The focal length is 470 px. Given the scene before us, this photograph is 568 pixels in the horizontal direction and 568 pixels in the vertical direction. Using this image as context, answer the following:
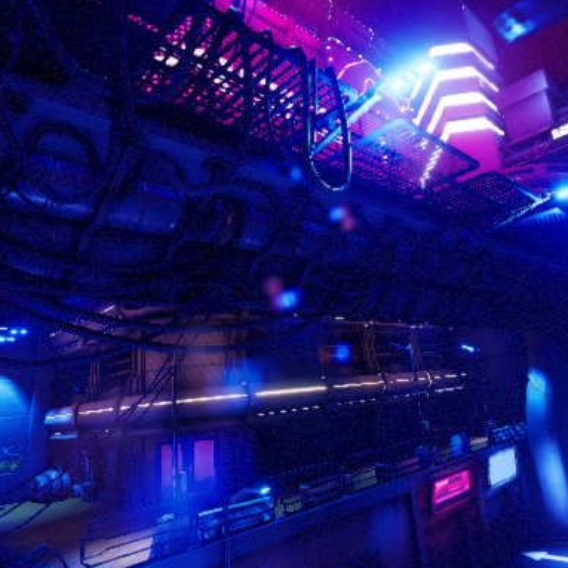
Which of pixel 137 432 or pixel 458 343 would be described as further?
pixel 458 343

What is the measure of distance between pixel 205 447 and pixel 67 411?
30.3 feet

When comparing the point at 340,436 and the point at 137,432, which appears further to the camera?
the point at 340,436

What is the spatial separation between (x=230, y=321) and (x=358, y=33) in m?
27.7

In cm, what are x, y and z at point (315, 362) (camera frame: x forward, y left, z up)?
(2614, -180, -418)

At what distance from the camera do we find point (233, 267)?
1018 cm

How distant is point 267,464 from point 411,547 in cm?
723

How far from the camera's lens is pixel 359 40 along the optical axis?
37.2 metres

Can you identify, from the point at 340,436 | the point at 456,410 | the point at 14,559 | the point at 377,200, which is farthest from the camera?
the point at 456,410

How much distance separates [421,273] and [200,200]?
7.83m

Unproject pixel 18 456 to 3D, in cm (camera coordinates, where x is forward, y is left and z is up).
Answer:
(2818, 1456, -938)

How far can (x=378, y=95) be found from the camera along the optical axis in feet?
23.8

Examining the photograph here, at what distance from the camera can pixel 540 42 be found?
139 feet

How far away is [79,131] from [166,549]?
450 inches

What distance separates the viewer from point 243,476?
2162cm

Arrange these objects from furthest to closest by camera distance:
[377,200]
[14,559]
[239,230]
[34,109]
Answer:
1. [14,559]
2. [377,200]
3. [239,230]
4. [34,109]

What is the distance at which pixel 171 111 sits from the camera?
24.0 feet

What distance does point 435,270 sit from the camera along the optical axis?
45.7 ft

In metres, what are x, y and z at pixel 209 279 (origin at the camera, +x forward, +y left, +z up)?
(9.78, 1.46, 0.13)

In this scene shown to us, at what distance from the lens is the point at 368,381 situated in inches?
1076

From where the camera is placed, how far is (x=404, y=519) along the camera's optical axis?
758 inches

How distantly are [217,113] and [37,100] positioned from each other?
2.35 m
